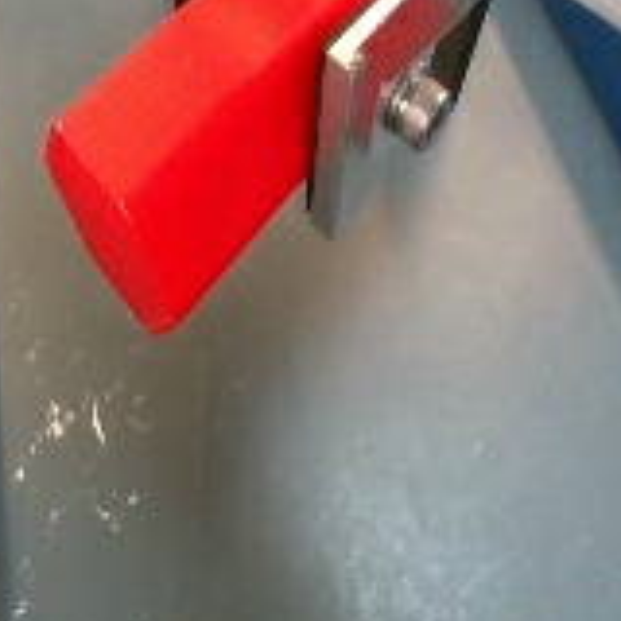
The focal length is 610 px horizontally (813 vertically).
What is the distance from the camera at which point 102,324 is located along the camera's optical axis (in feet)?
0.76

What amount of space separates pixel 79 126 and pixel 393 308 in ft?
0.54

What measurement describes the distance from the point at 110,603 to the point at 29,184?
138 millimetres

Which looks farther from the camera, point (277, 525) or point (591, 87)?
point (591, 87)

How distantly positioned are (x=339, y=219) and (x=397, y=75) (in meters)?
0.03

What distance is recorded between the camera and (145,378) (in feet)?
0.74

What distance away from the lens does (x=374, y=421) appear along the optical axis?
0.759 ft

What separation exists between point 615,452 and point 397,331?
0.275 feet

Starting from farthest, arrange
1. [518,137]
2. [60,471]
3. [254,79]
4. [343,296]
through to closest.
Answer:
[518,137]
[343,296]
[60,471]
[254,79]

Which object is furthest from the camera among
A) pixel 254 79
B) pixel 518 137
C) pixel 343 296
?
pixel 518 137

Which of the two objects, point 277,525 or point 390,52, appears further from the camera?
point 277,525

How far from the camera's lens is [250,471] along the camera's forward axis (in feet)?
0.72

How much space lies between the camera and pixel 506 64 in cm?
31.0

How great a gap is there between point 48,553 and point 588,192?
0.25m

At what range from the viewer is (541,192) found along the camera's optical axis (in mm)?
281

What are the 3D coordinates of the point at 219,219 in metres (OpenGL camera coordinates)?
(-0.019, 0.014, -0.124)

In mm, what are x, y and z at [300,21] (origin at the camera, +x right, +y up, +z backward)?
(-2, 45, -123)

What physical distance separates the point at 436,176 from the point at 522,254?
0.144 feet

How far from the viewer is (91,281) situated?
238 millimetres

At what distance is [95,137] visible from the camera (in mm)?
107

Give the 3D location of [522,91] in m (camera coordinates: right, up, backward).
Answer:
(0.103, 0.081, -0.304)

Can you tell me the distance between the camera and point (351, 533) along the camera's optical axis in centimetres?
21.5
